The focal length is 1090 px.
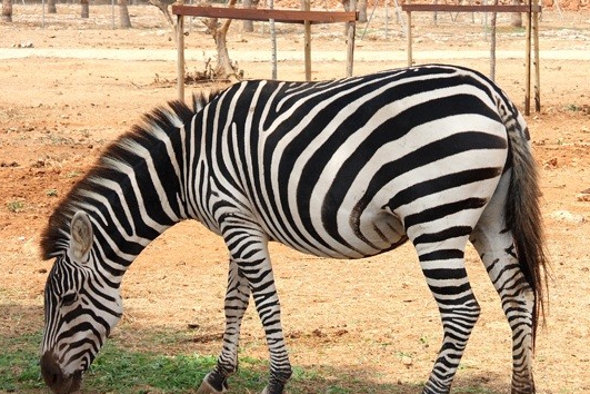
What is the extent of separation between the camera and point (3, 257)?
942 cm

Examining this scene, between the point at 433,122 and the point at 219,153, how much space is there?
3.92ft

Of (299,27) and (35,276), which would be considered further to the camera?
(299,27)

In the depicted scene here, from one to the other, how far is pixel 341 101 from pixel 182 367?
6.21 feet

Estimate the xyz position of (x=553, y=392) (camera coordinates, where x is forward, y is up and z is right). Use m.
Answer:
(5.90, -1.07, 1.41)

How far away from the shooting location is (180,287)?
852 cm

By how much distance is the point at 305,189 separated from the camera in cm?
550

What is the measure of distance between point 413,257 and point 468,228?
4.10 m

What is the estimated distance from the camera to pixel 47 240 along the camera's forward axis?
599 cm

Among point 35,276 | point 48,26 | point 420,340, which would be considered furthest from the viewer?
point 48,26

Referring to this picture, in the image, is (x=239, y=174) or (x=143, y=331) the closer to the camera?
(x=239, y=174)

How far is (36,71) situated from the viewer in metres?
24.7

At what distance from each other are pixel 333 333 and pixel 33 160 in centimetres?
750

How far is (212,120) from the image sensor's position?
19.1 feet

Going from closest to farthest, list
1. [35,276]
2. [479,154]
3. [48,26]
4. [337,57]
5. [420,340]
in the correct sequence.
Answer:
[479,154], [420,340], [35,276], [337,57], [48,26]

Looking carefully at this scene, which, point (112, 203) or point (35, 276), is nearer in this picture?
point (112, 203)

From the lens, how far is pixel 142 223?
19.5 ft

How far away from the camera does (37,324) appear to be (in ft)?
24.2

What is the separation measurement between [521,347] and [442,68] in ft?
4.76

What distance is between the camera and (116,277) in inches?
235

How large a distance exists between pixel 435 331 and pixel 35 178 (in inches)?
266

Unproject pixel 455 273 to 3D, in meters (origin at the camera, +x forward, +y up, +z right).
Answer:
(5.19, -0.36, 0.77)

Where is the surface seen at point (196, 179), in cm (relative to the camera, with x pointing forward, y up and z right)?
(578, 9, -52)
